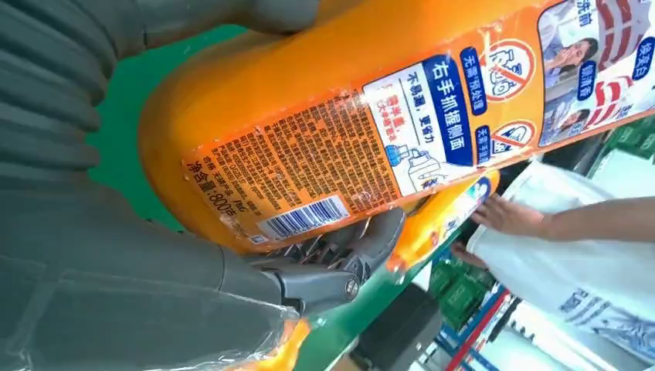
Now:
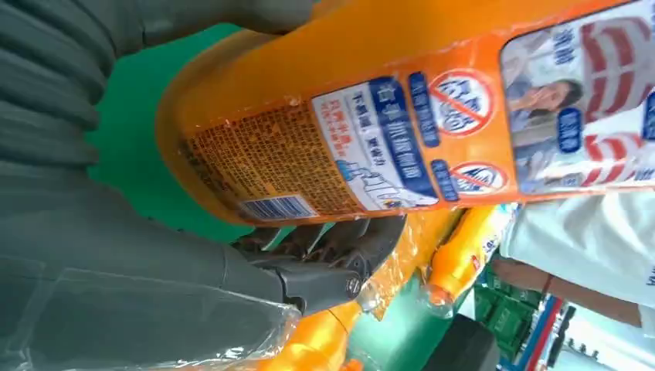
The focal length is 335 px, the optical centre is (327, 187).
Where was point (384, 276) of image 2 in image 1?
hidden
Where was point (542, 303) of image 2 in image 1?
[496, 286]
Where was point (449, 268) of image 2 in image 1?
[408, 240]
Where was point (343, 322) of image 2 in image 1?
hidden
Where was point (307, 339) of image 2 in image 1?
hidden
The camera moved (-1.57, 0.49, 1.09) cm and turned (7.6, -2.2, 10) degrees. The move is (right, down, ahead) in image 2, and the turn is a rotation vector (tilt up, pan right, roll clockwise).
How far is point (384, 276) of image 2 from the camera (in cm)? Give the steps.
In image 1: hidden, so can't triangulate
Estimated depth ≈ 44.9 cm
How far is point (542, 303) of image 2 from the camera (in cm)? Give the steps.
In image 1: (496, 286)
Lens distortion: small
Without the rotation = (496, 286) rotated by (-7.6, 2.2, -10) degrees = (540, 304)
Shift in x = 540 - 542 = -2 px, too small to triangulate
Estimated depth ≈ 249.2 cm
